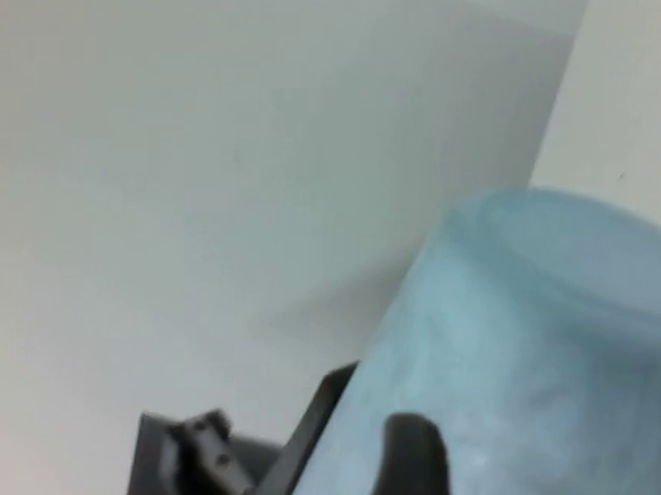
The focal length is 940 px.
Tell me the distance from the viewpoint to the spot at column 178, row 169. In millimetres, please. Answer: 1067 millimetres.
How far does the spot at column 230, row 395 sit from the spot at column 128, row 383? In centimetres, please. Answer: Looks like 11.9 centimetres.
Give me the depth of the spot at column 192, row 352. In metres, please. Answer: It's 1.094 metres away.
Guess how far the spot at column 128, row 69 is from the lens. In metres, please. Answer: I'd estimate 1.042 metres.
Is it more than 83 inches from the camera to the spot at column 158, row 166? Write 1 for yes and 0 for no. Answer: 0
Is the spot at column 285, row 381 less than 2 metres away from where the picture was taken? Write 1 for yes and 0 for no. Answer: 1
